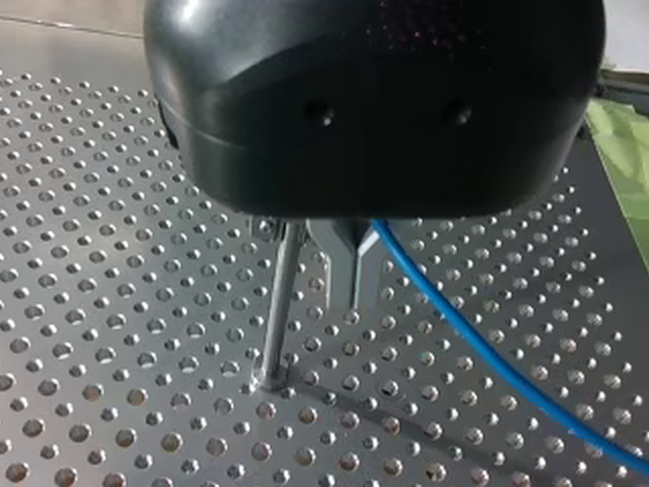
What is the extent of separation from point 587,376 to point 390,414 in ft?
0.368

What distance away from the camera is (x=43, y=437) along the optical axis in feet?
0.867

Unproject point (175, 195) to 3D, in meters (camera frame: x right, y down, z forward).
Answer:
(-0.090, -0.029, 0.372)

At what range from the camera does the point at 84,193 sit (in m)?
0.362

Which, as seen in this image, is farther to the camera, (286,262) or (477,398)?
(477,398)

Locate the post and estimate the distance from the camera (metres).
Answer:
[278, 305], 0.253 metres

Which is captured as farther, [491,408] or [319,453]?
[491,408]

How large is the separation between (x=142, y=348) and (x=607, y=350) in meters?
0.249

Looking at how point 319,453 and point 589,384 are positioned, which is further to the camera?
point 589,384

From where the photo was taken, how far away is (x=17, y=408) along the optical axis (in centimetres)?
27.4

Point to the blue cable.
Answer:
[501, 368]

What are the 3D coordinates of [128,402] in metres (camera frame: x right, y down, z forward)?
(-0.091, 0.074, 0.281)

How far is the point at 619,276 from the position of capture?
38.1cm

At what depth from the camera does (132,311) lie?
1.028 feet

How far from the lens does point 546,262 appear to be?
380mm

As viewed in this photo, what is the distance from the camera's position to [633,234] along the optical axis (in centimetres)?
40.8

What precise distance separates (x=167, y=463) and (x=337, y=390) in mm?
87

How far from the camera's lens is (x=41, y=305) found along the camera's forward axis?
30.8 centimetres

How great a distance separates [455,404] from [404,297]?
2.62 inches
